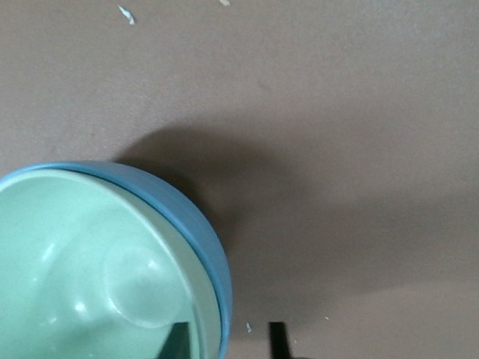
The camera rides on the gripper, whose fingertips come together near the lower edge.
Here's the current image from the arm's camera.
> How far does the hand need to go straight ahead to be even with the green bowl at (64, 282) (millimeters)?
About 34 millimeters
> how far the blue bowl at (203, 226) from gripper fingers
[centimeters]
About 5.3 centimeters
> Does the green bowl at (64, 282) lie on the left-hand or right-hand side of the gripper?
Left
